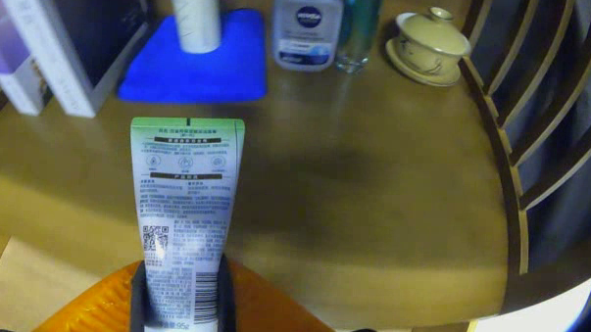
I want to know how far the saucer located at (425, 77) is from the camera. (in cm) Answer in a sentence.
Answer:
The distance between the camera and the saucer located at (425, 77) comes out to 31.5 centimetres.
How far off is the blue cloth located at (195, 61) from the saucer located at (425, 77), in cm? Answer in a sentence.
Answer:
distance from the saucer located at (425, 77) to the blue cloth located at (195, 61) is roughly 24.2 centimetres
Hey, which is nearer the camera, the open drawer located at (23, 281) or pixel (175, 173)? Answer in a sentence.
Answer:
From the camera's viewpoint, the closer of the open drawer located at (23, 281) and pixel (175, 173) is pixel (175, 173).
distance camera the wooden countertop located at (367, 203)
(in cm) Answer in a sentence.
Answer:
The estimated depth of the wooden countertop located at (367, 203) from the camera is 24.1 centimetres.
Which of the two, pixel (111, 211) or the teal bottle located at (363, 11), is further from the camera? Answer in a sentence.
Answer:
Of the pair pixel (111, 211) and the teal bottle located at (363, 11), the one farther out is the teal bottle located at (363, 11).
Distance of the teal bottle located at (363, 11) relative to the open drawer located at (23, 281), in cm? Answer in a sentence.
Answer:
The 3D distance between the open drawer located at (23, 281) and the teal bottle located at (363, 11) comes to 47.5 centimetres.
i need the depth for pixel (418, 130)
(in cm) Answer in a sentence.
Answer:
Pixel (418, 130) appears at a camera distance of 29.2 centimetres.
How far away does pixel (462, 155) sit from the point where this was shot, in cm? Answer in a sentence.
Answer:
In this image, the depth of pixel (462, 155) is roughly 28.1 centimetres.
